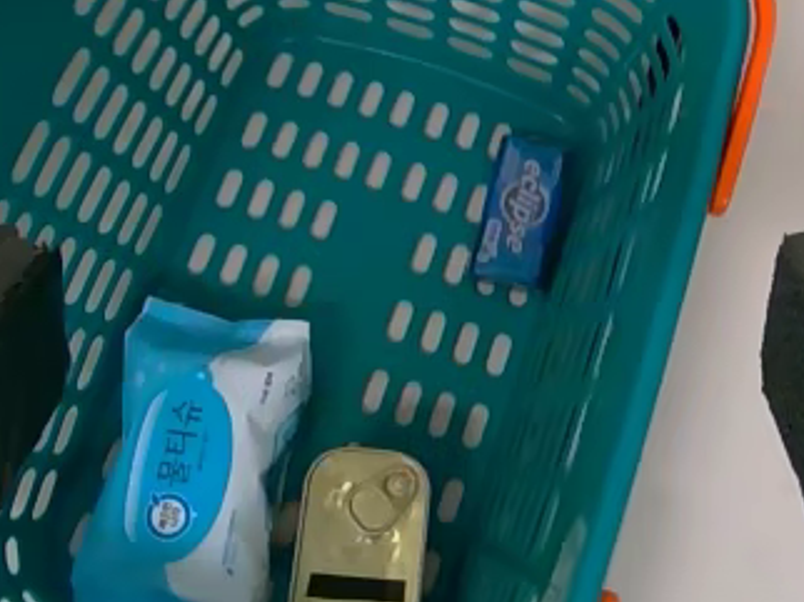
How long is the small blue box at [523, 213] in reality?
7.5 centimeters

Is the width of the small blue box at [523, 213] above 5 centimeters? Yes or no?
No

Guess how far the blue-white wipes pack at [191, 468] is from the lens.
42.6 centimeters

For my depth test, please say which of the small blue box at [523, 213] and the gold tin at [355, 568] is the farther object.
The small blue box

